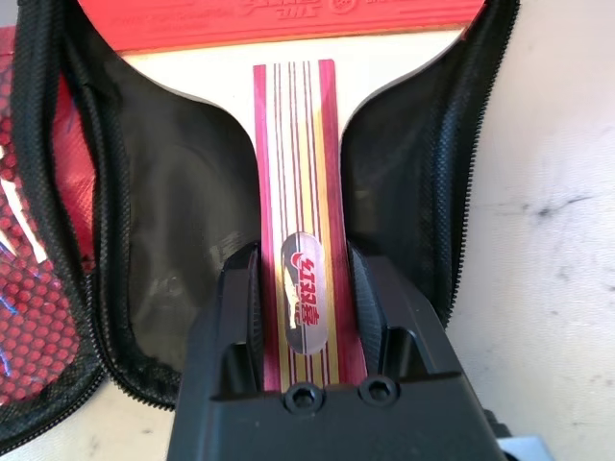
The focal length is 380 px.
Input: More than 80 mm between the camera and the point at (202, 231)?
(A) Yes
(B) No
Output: (A)
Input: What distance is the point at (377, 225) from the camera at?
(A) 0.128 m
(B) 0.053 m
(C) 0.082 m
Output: (A)
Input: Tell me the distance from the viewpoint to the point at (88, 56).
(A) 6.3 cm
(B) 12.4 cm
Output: (B)
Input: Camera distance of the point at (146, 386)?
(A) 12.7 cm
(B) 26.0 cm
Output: (A)
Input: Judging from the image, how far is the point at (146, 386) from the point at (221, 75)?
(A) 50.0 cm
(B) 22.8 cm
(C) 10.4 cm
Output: (C)
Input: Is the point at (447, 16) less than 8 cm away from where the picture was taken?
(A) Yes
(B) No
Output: (B)
